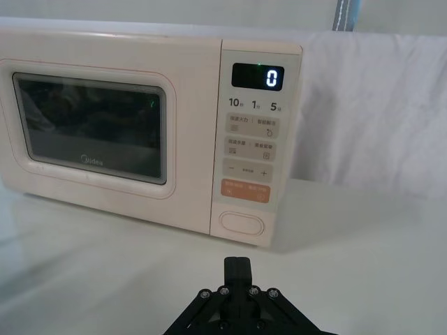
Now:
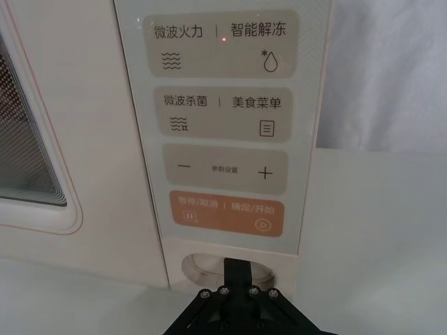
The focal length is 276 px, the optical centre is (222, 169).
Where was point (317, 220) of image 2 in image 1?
[289, 216]
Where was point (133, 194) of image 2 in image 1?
[204, 179]
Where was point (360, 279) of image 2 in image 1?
[308, 243]
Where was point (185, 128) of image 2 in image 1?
[234, 152]
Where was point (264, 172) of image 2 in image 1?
[263, 173]
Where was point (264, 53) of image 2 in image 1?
[267, 130]
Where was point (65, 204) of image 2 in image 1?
[163, 184]
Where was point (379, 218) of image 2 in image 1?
[326, 219]
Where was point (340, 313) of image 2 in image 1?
[294, 255]
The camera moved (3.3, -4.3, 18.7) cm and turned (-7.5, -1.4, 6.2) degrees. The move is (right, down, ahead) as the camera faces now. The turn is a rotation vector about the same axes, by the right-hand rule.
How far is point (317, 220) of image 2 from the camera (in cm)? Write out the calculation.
Match in image 1: (289, 216)
Lens distortion: small
Corrected for the turn = (289, 216) rotated by (7.5, 1.4, -6.2) degrees = (298, 172)
Disparity in y = 172 − 220 = -48 px
Pixels from centre = 172 − 169 = 3 px
Depth = (focal length × move down − pixels from centre × move ahead) ÷ disparity = (276 × (-4.3) − 3 × 18.7) ÷ (-48) = (-1186.8 − 56.1) ÷ (-48) = -1242.9 ÷ (-48) = 25.9 cm
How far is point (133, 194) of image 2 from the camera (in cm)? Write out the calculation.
Match in image 1: (204, 179)
Lens distortion: small
Corrected for the turn = (204, 179) rotated by (7.5, 1.4, -6.2) degrees = (210, 144)
Disparity in x = 210 − 133 = 77 px
Pixels from centre = 210 − 222 = -12 px
Depth = (focal length × move right − pixels from centre × move ahead) ÷ disparity = (276 × 3.3 − (-12) × 18.7) ÷ 77 = (910.8 − (-224.4)) ÷ 77 = 1135.2 ÷ 77 = 14.7 cm
